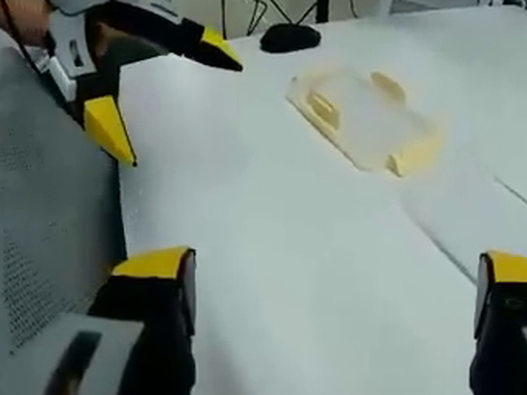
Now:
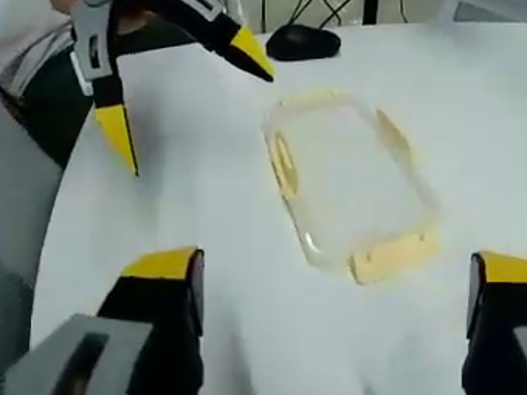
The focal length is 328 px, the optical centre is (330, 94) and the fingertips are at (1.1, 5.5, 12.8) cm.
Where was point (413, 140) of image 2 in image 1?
[401, 91]
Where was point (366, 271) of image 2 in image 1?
[402, 166]
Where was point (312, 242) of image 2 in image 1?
[355, 159]
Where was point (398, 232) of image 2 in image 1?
[414, 141]
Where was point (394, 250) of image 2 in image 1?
[416, 149]
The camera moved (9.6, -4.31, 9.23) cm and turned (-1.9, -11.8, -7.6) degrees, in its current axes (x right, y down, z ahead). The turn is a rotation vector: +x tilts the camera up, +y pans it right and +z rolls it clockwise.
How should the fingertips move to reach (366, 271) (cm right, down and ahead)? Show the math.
Same point in image 1: (402, 166)
Lens distortion: large, but it has little effect on this depth
Without the rotation = (402, 166) rotated by (1.9, 11.8, 7.6) degrees = (466, 173)
Parallax in x = 466 − 366 = 100 px
Pixels from centre = 466 − 330 = 136 px
Depth = (focal length × move right − pixels from centre × move ahead) / parallax = (328 × 9.6 − 136 × 9.23) / 100 = (3148.8 − 1255.28) / 100 = 1893.52 / 100 = 18.9 cm
Right of the camera ≈ 2.3 cm
Down from the camera ≈ 11.5 cm
Offset = (right, down, depth) − fingertips = (2.3, 11.5, 18.9) − (1.1, 5.5, 12.8) = (1.2, 6.0, 6.1) cm
Between the fingers? no
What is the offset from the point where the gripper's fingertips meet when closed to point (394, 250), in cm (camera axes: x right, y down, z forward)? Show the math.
Same point in image 1: (416, 149)
Lens distortion: too large to triangulate
Depth ≈ 19.9 cm
Right of the camera ≈ 4.3 cm
Down from the camera ≈ 10.4 cm
Offset = (right, down, depth) − fingertips = (4.3, 10.4, 19.9) − (1.1, 5.5, 12.8) = (3.2, 4.9, 7.1) cm
Between the fingers? no
